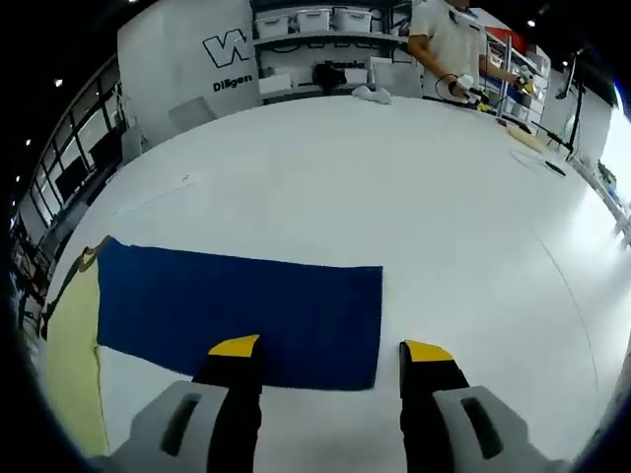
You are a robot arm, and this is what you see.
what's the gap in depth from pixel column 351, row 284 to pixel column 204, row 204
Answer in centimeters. 9 cm
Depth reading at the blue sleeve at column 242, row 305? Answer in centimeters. 14 cm
